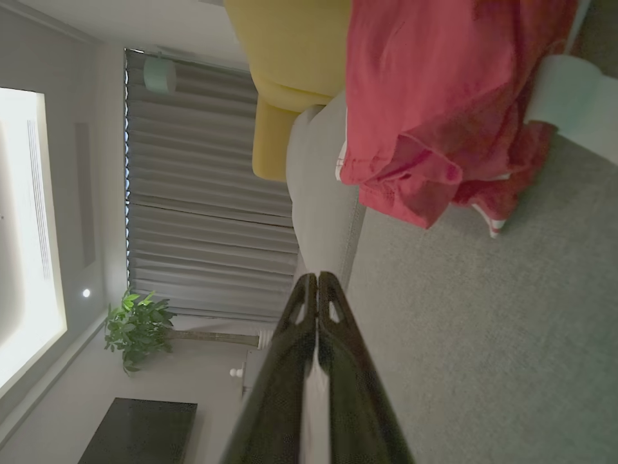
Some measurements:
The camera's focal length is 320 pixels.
Please tell me whether point (339,45) or point (481,86) is farther from the camera.
Answer:
point (339,45)
Please tell me whether point (177,259) or point (82,22) is farther from the camera.
Answer:
point (177,259)
Please tell me whether point (214,19) or point (277,17) is farther from the camera.
Answer:
point (214,19)
Can you estimate how far point (112,118) is from point (82,22), in centimeters?
Answer:
about 121 cm
